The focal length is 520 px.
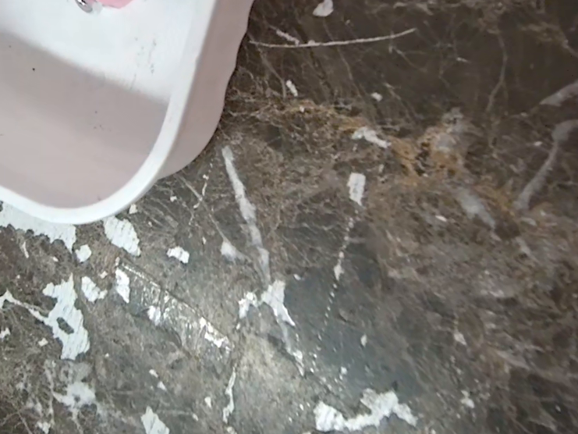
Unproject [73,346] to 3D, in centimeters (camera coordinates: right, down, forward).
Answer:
(-11.0, 6.1, 26.6)

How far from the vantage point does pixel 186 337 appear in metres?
0.247

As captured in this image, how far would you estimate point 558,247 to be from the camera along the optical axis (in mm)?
202

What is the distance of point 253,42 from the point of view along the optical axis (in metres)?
0.218

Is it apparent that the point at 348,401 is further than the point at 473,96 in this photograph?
Yes

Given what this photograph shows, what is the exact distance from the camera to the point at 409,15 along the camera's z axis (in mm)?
200

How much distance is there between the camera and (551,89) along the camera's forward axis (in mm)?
193

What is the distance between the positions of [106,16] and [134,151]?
6.2 centimetres

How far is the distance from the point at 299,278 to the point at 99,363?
11.3cm

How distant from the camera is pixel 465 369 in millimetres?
217

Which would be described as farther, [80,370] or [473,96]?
[80,370]

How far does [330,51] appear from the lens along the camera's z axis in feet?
0.690

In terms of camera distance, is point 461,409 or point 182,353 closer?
point 461,409

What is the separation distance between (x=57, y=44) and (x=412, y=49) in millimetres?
168

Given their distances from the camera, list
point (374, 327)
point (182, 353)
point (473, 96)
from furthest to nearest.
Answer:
point (182, 353), point (374, 327), point (473, 96)

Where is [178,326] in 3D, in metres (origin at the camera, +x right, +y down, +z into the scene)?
(-0.053, 0.046, 0.248)

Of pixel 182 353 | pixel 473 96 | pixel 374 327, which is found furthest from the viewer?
pixel 182 353

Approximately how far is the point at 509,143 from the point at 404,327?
75mm

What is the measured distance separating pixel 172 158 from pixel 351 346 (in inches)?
4.15

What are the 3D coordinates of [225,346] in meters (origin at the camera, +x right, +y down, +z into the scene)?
(-0.030, 0.052, 0.243)

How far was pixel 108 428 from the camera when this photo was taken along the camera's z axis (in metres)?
0.267

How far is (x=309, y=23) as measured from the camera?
210mm

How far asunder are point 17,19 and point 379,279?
0.692 ft
